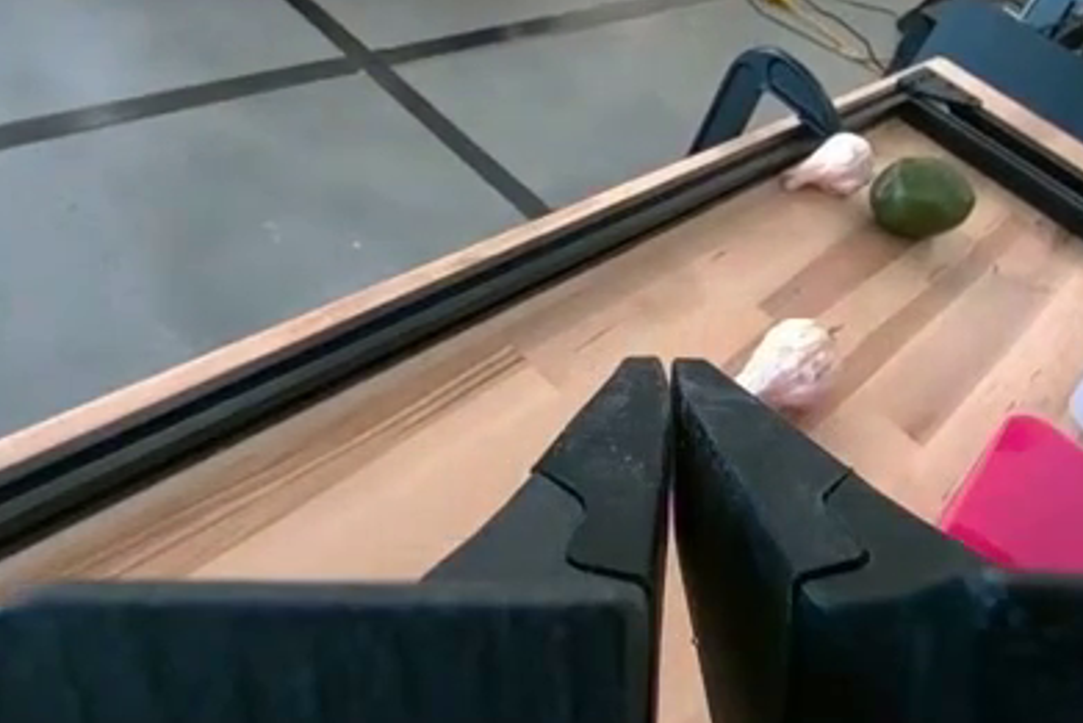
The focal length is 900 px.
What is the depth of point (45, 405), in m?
1.27
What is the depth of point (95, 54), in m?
1.93
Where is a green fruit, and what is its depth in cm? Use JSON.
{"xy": [923, 198], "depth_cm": 59.0}
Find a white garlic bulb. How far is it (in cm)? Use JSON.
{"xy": [837, 170], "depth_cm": 61.0}
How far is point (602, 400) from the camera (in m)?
0.09
